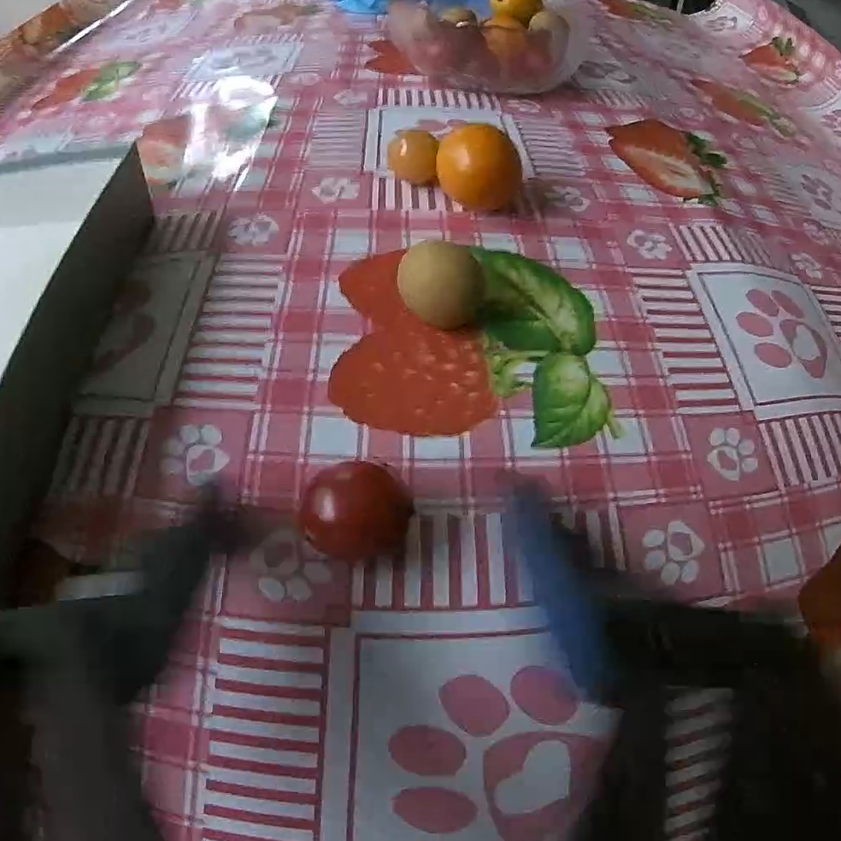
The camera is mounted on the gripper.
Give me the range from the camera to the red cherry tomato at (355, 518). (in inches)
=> 4.1 in
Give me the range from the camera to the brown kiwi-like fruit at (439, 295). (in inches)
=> 6.0 in
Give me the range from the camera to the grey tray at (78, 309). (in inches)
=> 5.7 in
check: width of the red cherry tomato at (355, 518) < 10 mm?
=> No
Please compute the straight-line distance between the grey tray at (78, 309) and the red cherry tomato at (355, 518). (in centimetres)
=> 10.5 cm
